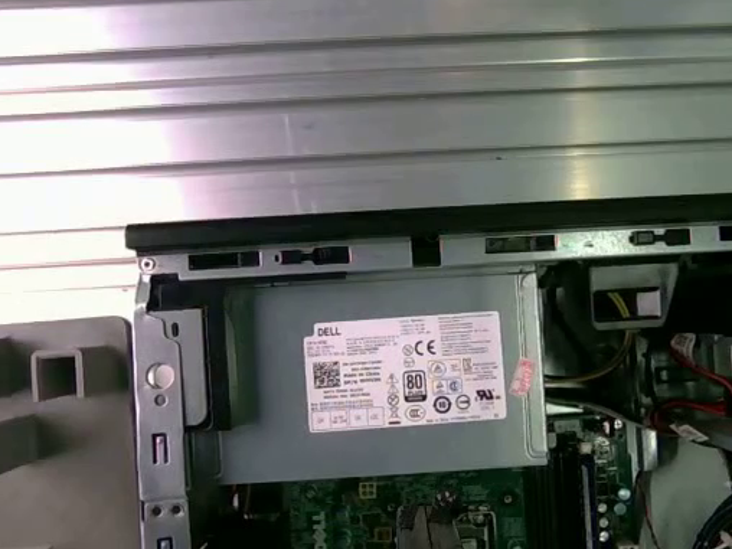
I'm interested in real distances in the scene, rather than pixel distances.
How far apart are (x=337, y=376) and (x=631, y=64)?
1.037 ft

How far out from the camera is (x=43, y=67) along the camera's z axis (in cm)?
39.9

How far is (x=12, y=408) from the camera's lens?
1.224 ft

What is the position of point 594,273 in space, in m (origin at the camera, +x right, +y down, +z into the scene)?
(0.092, -0.001, 0.226)

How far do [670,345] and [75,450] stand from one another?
1.222ft

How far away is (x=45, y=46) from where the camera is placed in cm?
40.0

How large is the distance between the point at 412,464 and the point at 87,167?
0.305 meters

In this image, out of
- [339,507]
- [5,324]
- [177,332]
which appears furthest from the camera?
[5,324]

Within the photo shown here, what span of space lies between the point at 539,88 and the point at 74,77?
0.315 meters

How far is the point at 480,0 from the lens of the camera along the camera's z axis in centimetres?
39.6

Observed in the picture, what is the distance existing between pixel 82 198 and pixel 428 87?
24.4cm

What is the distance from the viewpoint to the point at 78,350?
33.9cm

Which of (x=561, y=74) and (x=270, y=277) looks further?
(x=561, y=74)

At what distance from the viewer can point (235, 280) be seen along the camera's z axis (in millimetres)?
218

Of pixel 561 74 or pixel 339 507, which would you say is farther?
pixel 561 74

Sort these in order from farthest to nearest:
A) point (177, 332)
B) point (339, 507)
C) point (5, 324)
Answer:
point (5, 324)
point (339, 507)
point (177, 332)

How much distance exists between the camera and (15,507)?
1.208 feet

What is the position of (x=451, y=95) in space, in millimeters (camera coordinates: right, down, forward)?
(58, -121, 392)

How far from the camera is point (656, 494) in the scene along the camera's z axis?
1.197 ft

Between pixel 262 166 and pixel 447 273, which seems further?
pixel 262 166

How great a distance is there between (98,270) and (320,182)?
159mm

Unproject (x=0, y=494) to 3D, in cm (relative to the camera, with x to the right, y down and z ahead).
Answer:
(-23.7, 14.3, 36.9)

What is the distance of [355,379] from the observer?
0.222 m
